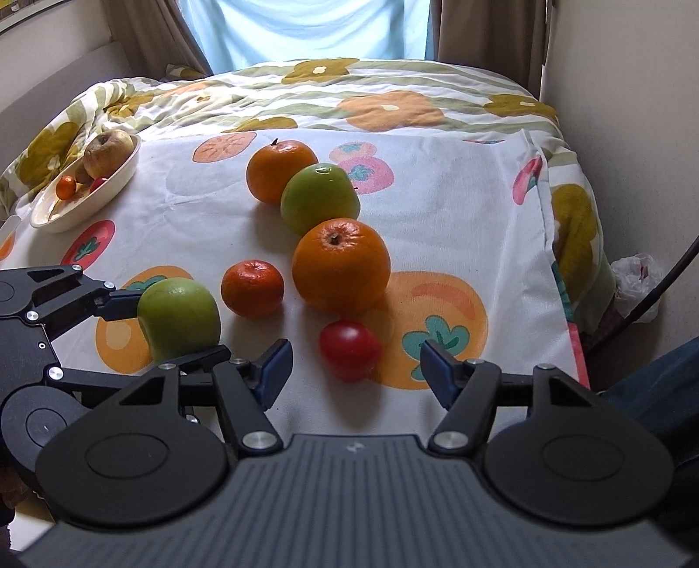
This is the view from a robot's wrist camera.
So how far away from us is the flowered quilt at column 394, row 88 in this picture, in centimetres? 90.4
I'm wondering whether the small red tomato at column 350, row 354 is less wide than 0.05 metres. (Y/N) Y.
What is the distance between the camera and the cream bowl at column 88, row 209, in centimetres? 28.1
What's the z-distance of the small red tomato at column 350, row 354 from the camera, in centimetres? 16.1
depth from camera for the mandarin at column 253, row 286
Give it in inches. 7.3
